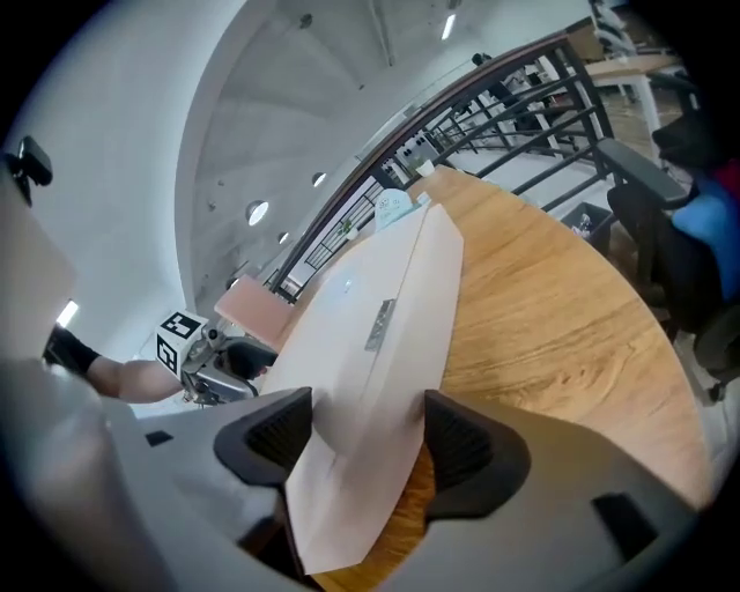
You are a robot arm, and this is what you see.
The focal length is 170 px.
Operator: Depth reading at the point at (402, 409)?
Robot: 8.0 cm
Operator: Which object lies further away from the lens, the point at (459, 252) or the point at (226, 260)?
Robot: the point at (226, 260)
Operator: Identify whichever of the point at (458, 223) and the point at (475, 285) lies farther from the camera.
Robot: the point at (458, 223)
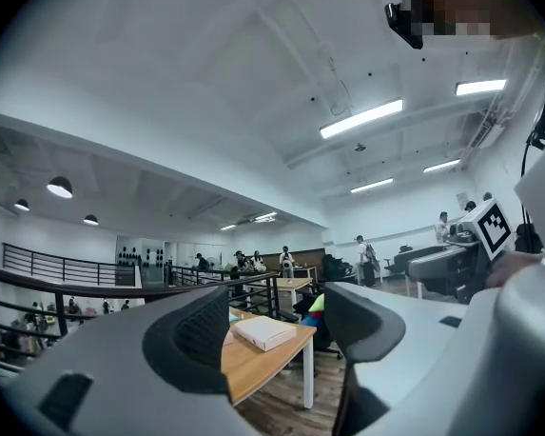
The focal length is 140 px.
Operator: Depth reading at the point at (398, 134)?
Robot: 235.1 cm
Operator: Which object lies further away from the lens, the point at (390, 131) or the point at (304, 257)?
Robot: the point at (304, 257)
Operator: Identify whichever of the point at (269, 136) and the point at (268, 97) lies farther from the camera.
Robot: the point at (269, 136)
